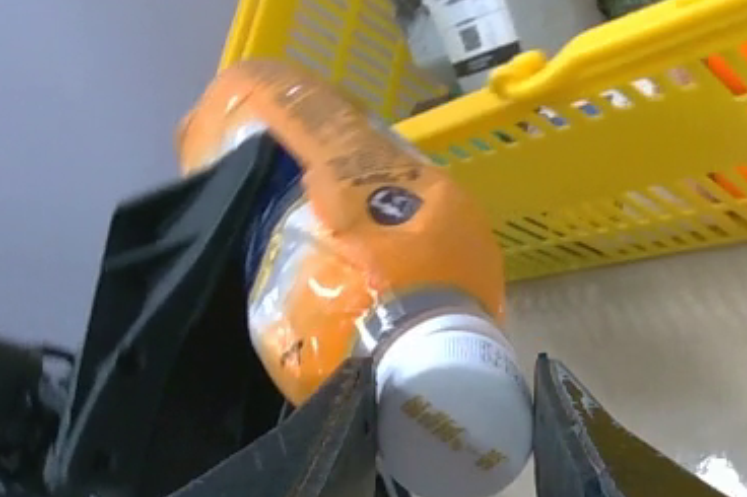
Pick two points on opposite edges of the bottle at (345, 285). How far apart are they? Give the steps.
Real size ≈ 6.5 cm
Edge pixels: (250, 324), (488, 227)
Apparent size = √((488 − 250)² + (324 − 227)²) = 257 px
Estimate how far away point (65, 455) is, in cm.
24.8
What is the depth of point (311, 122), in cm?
23.9
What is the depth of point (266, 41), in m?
0.579
